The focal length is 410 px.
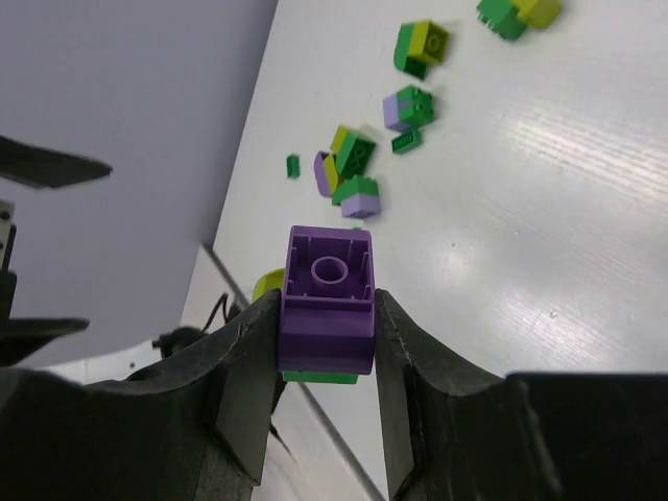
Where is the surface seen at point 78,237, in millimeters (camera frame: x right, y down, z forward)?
(-467, -19, 719)

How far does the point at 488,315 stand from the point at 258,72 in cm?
61.3

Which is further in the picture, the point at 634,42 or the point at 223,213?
the point at 223,213

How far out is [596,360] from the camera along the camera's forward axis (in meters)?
0.29

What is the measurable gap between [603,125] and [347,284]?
0.26m

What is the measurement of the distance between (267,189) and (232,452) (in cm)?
60.7

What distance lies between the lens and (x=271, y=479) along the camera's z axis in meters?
0.63

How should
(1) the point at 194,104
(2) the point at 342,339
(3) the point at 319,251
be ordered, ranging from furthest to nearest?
(1) the point at 194,104
(3) the point at 319,251
(2) the point at 342,339

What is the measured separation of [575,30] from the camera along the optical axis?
0.31 metres

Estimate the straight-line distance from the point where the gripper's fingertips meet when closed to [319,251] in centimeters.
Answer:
1.9

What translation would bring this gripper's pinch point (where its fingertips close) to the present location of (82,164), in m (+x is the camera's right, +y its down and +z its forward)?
(-0.143, -0.066, 0.083)

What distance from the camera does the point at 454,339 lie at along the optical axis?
1.239 feet

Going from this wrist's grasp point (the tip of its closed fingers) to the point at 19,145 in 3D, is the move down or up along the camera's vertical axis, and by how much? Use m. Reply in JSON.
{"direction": "up", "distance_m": 0.075}

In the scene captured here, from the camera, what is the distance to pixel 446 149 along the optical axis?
39.7 centimetres

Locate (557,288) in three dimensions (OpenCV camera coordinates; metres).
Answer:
(0.165, 0.031, 0.312)

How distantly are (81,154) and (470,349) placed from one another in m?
0.66

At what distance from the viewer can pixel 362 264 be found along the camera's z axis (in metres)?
0.15

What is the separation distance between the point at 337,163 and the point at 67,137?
463mm

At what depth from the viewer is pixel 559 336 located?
31.0 centimetres

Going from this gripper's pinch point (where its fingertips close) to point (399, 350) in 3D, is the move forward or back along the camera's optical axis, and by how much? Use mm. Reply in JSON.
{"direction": "back", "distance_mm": 60}

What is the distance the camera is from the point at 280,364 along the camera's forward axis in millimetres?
135

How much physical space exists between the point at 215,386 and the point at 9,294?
10.23 inches

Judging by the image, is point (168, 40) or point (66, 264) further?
point (66, 264)

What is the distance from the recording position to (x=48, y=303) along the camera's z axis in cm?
74.6

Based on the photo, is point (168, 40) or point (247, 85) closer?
point (168, 40)

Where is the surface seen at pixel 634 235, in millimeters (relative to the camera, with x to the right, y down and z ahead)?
(198, -9, 275)

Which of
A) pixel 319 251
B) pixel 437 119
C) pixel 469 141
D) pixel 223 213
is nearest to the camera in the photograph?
pixel 319 251
